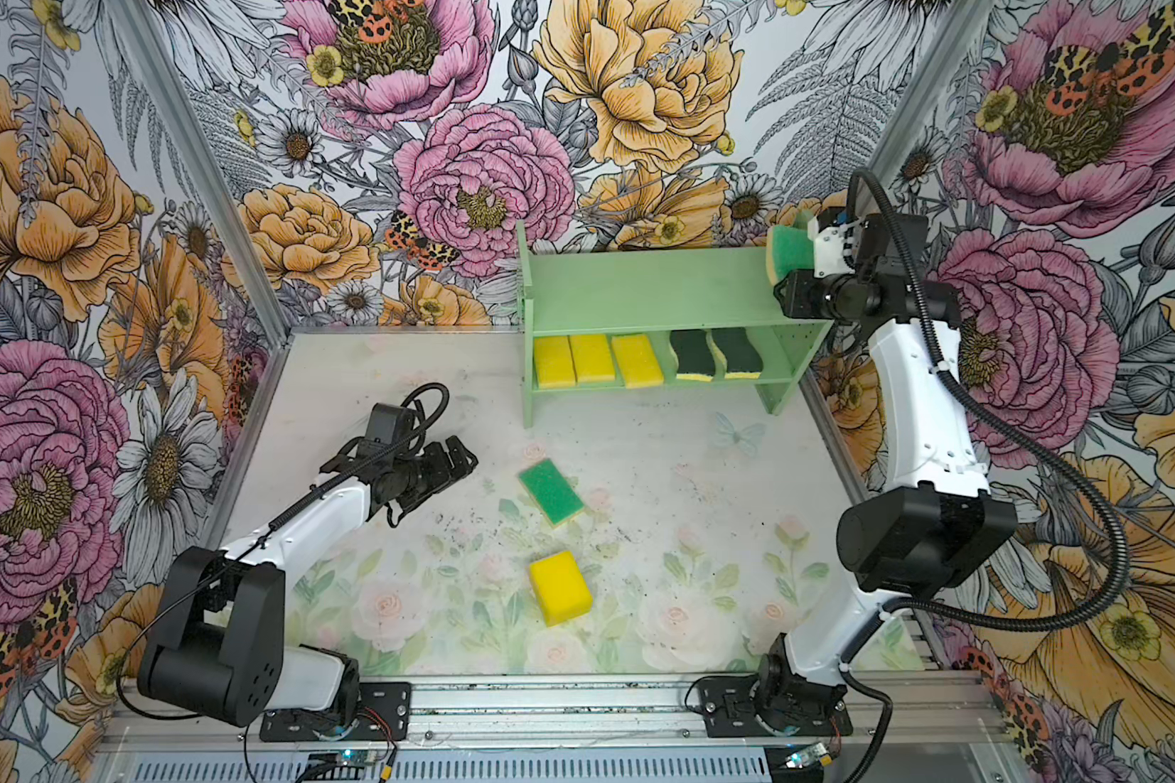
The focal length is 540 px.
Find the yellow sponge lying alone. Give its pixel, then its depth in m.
(563, 593), 0.833 m
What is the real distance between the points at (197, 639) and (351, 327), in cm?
94.0
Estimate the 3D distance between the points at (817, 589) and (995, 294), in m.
0.509
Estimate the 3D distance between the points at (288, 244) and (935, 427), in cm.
110.3
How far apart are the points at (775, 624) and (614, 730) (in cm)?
30.2
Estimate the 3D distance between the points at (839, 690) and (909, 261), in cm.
49.5
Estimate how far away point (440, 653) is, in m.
0.808
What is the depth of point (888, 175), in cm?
96.6
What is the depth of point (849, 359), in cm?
109.7
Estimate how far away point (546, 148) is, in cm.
96.7
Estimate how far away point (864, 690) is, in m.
0.627
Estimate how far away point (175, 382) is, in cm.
90.4
